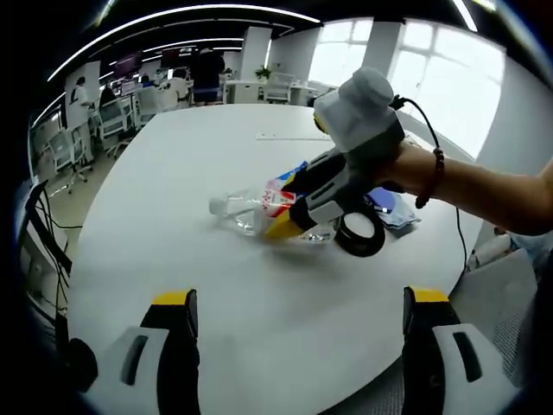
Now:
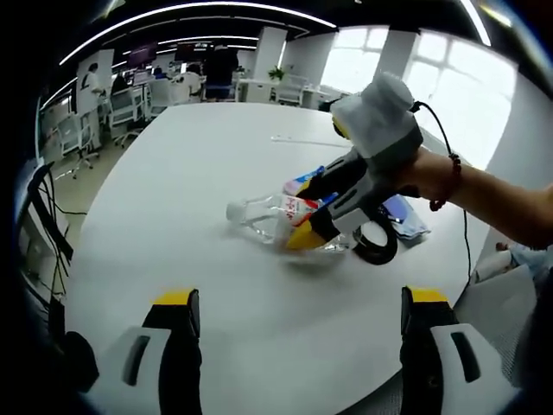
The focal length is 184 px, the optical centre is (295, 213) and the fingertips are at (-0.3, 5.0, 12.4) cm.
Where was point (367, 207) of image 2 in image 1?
[342, 199]
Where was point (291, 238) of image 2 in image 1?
[269, 228]
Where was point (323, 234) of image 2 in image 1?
[301, 225]
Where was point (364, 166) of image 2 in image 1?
[343, 160]
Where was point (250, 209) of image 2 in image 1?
[230, 203]
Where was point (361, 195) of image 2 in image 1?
[337, 188]
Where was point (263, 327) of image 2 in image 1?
[260, 324]
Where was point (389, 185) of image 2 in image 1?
[367, 179]
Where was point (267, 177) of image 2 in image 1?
[252, 174]
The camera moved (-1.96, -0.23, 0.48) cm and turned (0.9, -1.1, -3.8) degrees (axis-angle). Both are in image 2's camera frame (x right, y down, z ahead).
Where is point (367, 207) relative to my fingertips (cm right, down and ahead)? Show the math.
In image 1: (342, 199)
Lens distortion: too large to triangulate
Depth ~ 16.6 cm
Right of the camera ~ 6.9 cm
Down from the camera ~ -0.6 cm
From the fingertips = (right, down, depth) - fingertips = (6.9, -0.6, 16.6) - (-0.3, 5.0, 12.4) = (7.2, -5.6, 4.2) cm
Between the fingers? no
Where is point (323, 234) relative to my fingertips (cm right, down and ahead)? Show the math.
In image 1: (301, 225)
Lens distortion: small
Without the rotation = (301, 225) rotated by (-0.9, 1.1, 3.8) degrees = (304, 228)
Shift in x = 304 - 323 = -19 px
Pixels from centre = 304 - 295 = 9 px
Depth = (focal length * move right - pixels from centre * move ahead) / shift = (184 * (-1.96) - 9 * 0.48) / (-19) = (-360.64 - 4.32) / (-19) = -364.96 / (-19) = 19.2 cm
Right of the camera = (x - centre x) * depth / focal length = (323 - 295) * 19.2 / 184 = 2.9 cm
Down from the camera = (y - centre y) * depth / focal length = (234 - 213) * 19.2 / 184 = 2.2 cm
From the fingertips = (right, down, depth) - fingertips = (2.9, 2.2, 19.2) - (-0.3, 5.0, 12.4) = (3.2, -2.8, 6.8) cm
Between the fingers? no
